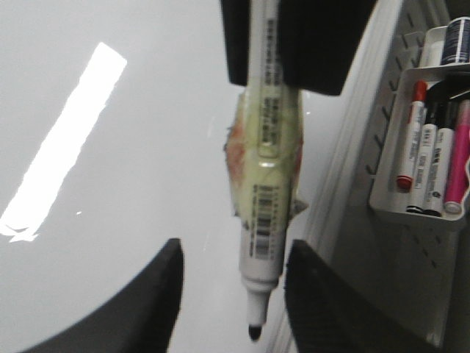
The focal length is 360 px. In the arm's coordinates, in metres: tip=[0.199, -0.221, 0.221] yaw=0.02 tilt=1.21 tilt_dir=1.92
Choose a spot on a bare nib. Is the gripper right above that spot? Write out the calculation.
Bare nib: at (255, 331)
Where the gripper would land: (237, 266)
Gap right in the image ≈ -0.009 m (measured in the arm's xy plane; from this camera angle, the point appears right of the landing spot)
Gap up in the image ≈ -0.012 m
Image right, in the arm's axes = (cos(yaw), sin(yaw)) = (cos(0.02), sin(0.02)) = (1.000, 0.020)
Image up, in the arm's axes = (-sin(yaw), cos(yaw)) = (-0.020, 1.000)
Move = gap right × image right + gap up × image up = -0.009 × (1.000, 0.020) + (-0.012) × (-0.020, 1.000) = (-0.009, -0.012) m
New position = tip + move = (0.199, -0.221) + (-0.009, -0.012) = (0.190, -0.233) m
Length of the move = √((-0.009)² + (-0.012)²) = 0.015 m
Lined up (within 0.02 m)? 0.015 < 0.02, so yes
